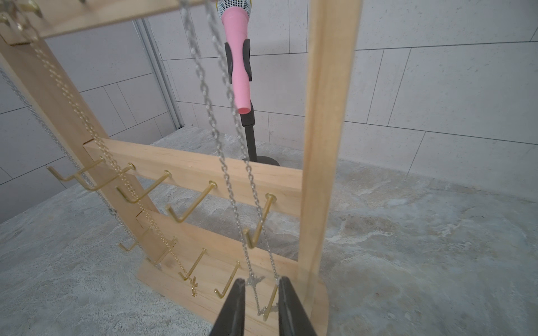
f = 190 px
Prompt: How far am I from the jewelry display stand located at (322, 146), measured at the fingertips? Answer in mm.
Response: 71 mm

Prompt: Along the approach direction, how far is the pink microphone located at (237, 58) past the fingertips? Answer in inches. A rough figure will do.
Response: 9 in

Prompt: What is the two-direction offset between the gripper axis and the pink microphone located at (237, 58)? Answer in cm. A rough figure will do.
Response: left 3 cm, up 11 cm

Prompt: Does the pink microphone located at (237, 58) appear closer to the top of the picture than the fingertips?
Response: yes

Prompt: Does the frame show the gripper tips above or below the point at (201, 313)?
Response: above

